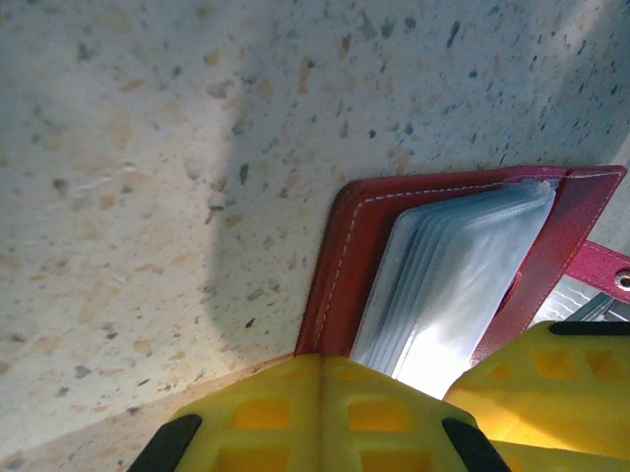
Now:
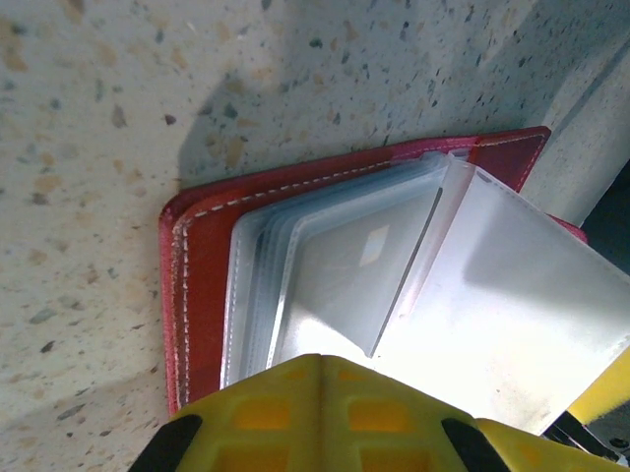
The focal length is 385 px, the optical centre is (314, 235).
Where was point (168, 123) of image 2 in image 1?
[371, 136]
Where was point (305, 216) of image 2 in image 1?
[456, 220]
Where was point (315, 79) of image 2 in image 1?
[466, 103]
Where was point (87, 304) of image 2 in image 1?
[282, 287]
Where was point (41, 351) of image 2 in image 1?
[245, 326]
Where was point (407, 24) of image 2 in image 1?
[535, 57]
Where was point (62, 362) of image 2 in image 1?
[254, 339]
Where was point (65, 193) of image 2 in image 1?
[298, 189]
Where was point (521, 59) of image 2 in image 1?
[613, 88]
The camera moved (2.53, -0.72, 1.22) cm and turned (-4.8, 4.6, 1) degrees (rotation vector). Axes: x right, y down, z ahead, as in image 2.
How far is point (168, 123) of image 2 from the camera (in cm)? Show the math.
Match in image 1: (371, 136)
Lens distortion: small
Corrected for the turn = (371, 136) rotated by (4.8, -4.6, -1) degrees = (339, 101)
Disparity in x = 339 - 168 = 171 px
Pixels from centre = 339 - 314 = 25 px
Depth = (focal length * move right - pixels from centre * move ahead) / disparity = (385 * 2.53 - 25 * 1.22) / 171 = (974.05 - 30.5) / 171 = 943.55 / 171 = 5.5 cm
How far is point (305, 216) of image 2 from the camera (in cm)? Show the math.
Match in image 1: (456, 220)
Lens distortion: small
Corrected for the turn = (456, 220) rotated by (4.8, -4.6, -1) degrees = (422, 186)
Disparity in x = 422 - 305 = 117 px
Pixels from centre = 422 - 314 = 108 px
Depth = (focal length * move right - pixels from centre * move ahead) / disparity = (385 * 2.53 - 108 * 1.22) / 117 = (974.05 - 131.76) / 117 = 842.29 / 117 = 7.2 cm
